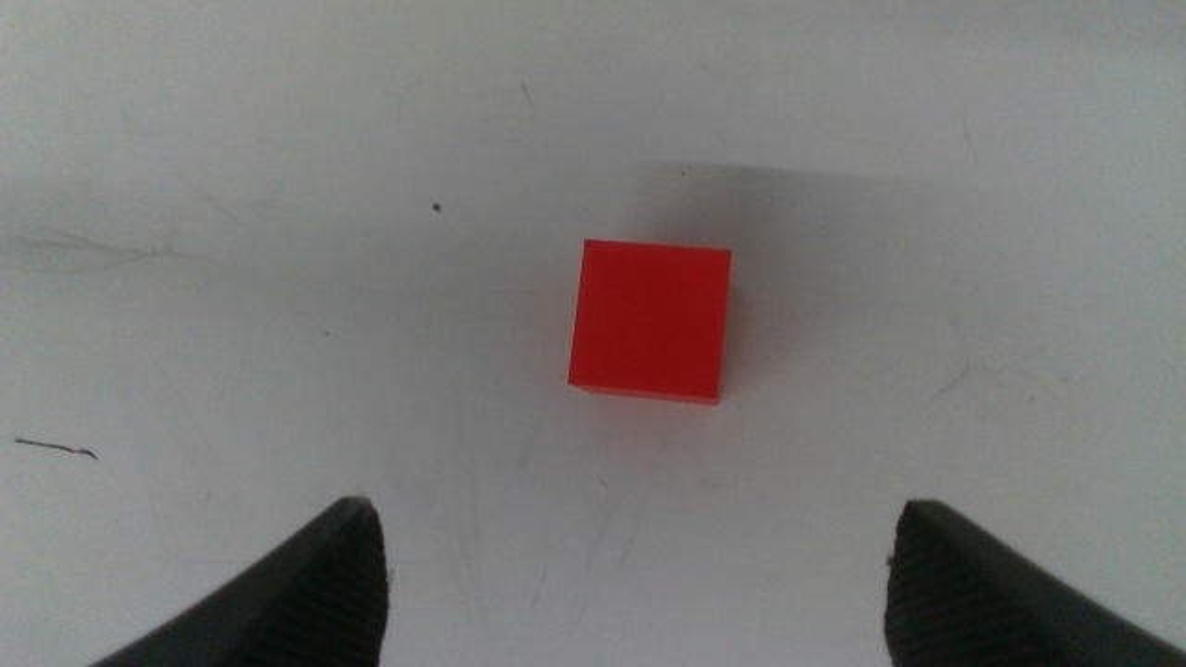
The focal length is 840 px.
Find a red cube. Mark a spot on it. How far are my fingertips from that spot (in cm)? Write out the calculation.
Where the fingertips would meet: pixel (640, 555), depth ~ 11.9 cm
Red cube: pixel (653, 299), depth ~ 28.0 cm
Forward = object depth - fingertip depth = 28.0 - 11.9 = 16.1 cm
Right of the fingertips ~ 1.3 cm
Down from the fingertips ~ -4.2 cm
Distance = sqrt(forward**2 + right**2 + down**2) = sqrt(16.1**2 + 1.3**2 + (-4.2)**2) = 16.7 cm
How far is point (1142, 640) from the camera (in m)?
0.08
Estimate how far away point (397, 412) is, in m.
0.34
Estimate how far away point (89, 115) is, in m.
0.36
